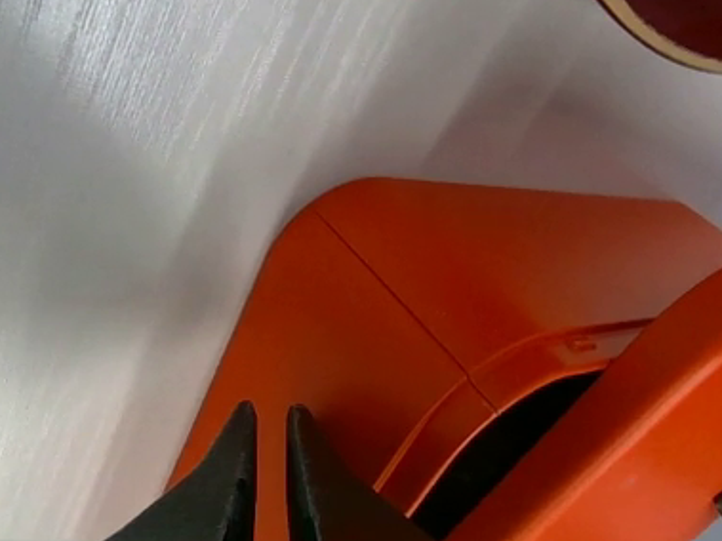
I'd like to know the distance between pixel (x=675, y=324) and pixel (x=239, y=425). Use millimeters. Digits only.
80
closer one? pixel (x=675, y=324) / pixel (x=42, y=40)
pixel (x=42, y=40)
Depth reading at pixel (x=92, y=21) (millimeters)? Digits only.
106
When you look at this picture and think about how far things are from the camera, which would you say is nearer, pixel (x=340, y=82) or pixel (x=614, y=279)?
pixel (x=340, y=82)
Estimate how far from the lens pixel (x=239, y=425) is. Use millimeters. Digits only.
126
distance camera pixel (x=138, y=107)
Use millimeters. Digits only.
118
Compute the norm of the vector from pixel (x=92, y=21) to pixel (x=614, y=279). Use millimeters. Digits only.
125
